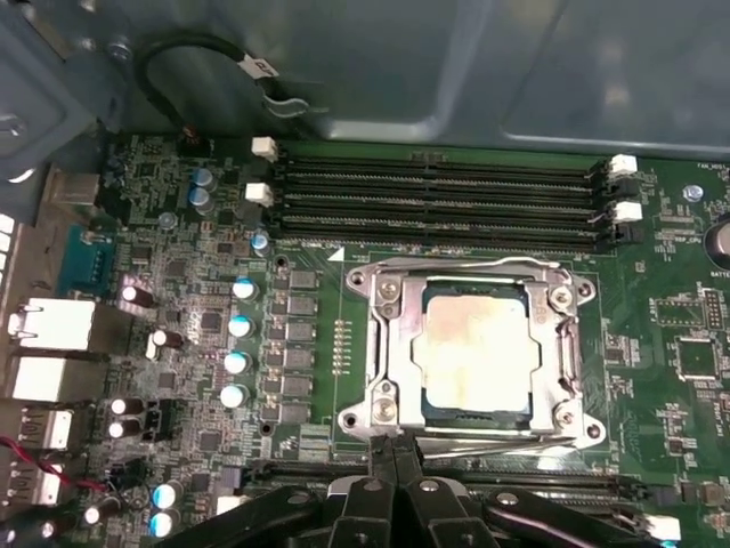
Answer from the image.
Operator: Tell me the distance from the camera to the spot at pixel column 611, row 250. (Unit: cm) Tell me briefly.
Robot: 19.1 cm.
Operator: Can you tell if the spot at pixel column 120, row 260 is closer to the camera than the spot at pixel column 337, row 64? Reply YES or NO.
Robot: NO
Operator: Now find how far the spot at pixel column 337, row 64 is from the spot at pixel column 611, row 250. (Unit: cm) Tell me briefly.
Robot: Close to 13.5 cm.
Operator: how far between the spot at pixel column 120, row 260 and the spot at pixel column 641, row 418
(Unit: cm) Tell me briefly.
Robot: Best guess: 21.9 cm.
Operator: What distance separates the spot at pixel column 283, row 461 from the spot at pixel column 491, row 95, in cm? Tell me briefly.
Robot: Best guess: 15.8 cm.
